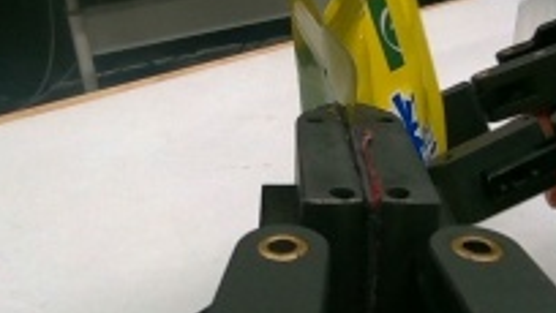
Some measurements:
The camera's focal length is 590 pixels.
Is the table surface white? Yes, it is white.
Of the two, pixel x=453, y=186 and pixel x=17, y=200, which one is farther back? pixel x=17, y=200
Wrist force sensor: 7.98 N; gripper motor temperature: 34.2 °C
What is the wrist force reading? The wrist force sensor reads 7.98 N.
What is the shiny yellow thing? It is a plastic packet or pouch with green and blue markings.
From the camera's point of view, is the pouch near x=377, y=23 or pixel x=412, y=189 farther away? the pouch near x=377, y=23
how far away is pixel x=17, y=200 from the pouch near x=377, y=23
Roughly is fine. roughly 34 cm
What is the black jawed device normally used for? It is used for gripping and holding objects.
